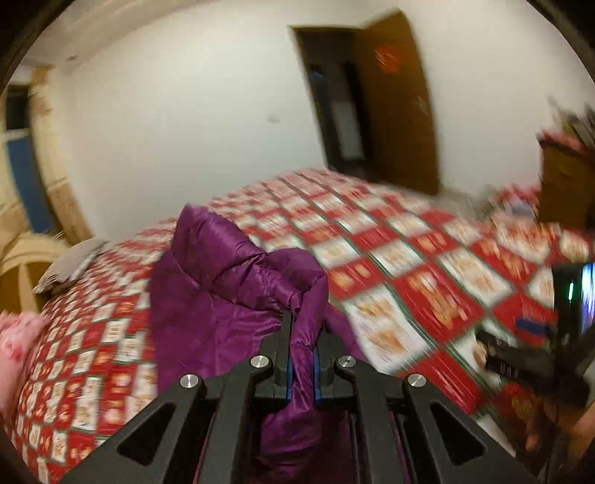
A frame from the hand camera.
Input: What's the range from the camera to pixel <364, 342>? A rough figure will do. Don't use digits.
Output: twenty-seven centimetres
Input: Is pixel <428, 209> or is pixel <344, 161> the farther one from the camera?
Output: pixel <344, 161>
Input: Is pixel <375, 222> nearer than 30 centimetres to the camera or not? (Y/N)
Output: N
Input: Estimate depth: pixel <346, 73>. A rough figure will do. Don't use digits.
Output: three hundred eighteen centimetres
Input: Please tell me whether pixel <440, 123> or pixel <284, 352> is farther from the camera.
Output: pixel <440, 123>
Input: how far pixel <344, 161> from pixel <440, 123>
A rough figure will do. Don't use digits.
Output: two hundred forty-eight centimetres
